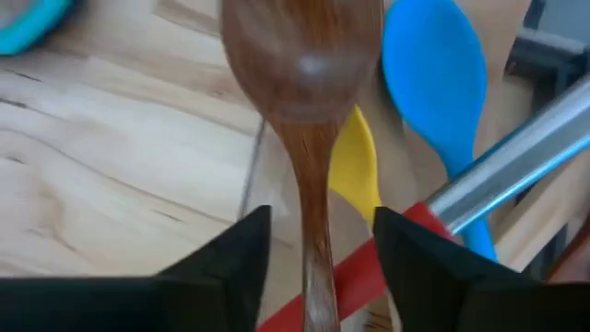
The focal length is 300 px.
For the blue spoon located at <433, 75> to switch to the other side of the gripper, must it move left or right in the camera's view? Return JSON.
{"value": "left"}

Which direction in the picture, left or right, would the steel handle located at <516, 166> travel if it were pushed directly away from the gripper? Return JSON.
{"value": "right"}

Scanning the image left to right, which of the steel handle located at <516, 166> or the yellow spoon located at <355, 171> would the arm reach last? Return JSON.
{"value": "the steel handle"}

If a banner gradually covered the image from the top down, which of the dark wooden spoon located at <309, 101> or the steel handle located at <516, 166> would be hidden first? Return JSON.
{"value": "the dark wooden spoon"}

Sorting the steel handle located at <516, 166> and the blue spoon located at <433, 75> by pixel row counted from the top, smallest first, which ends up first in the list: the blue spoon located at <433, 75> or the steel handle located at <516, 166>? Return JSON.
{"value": "the blue spoon"}

